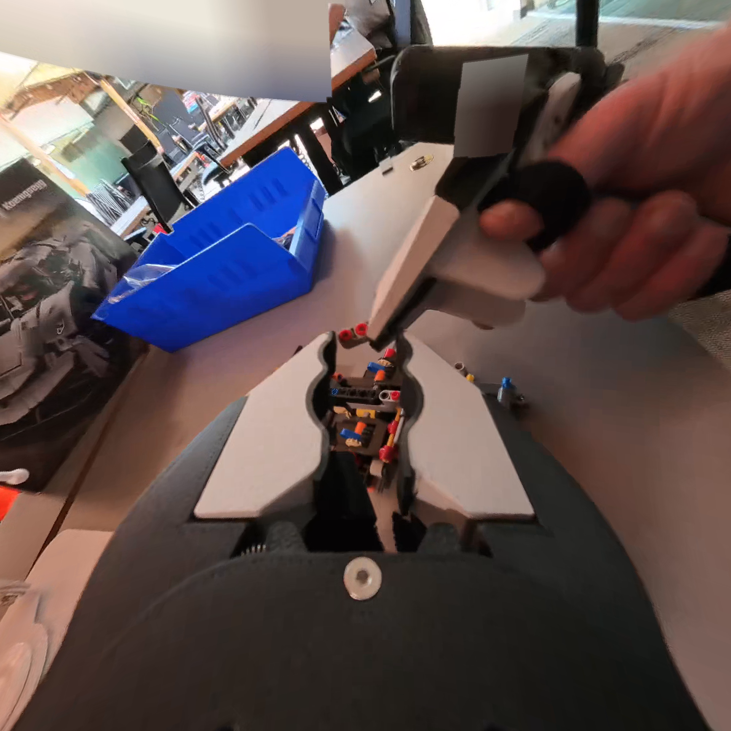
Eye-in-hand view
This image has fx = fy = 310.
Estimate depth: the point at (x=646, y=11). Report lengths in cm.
~191.9 centimetres
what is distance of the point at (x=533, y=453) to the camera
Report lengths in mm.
~75 millimetres
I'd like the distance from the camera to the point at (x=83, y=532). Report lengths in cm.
~31.0 centimetres
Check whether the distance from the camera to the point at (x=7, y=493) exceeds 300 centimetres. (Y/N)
N
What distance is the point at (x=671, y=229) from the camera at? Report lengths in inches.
~4.6 inches
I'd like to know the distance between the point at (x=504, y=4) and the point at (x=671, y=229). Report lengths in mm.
~4841 millimetres
